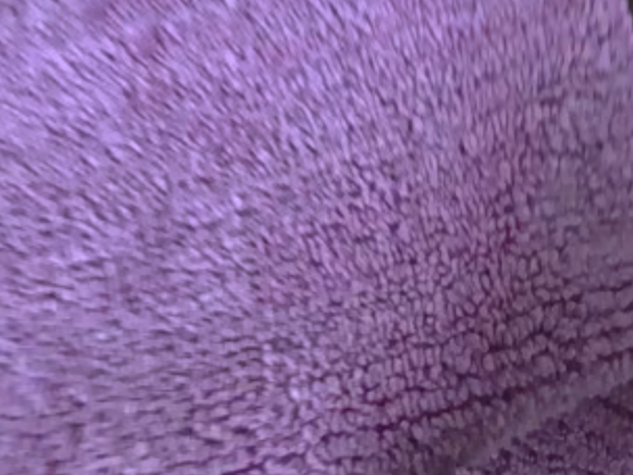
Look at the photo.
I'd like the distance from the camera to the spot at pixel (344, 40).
112 millimetres.
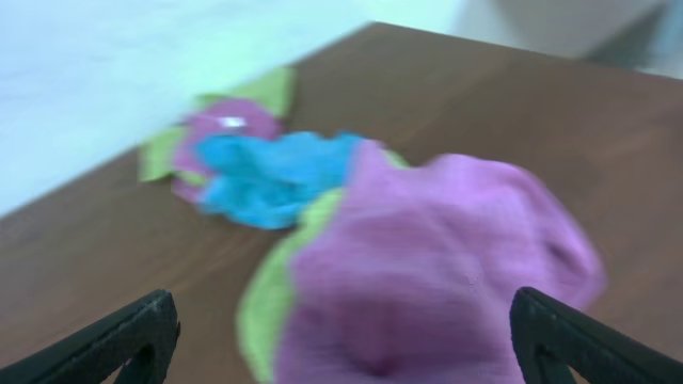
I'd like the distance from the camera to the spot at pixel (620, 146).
317 millimetres.
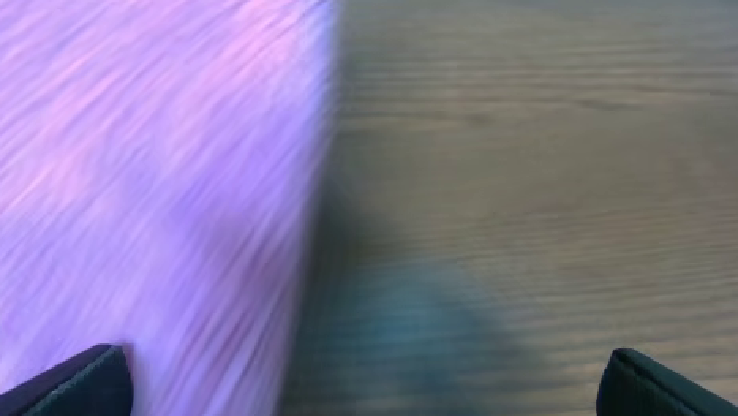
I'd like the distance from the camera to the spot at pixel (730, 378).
222 millimetres.
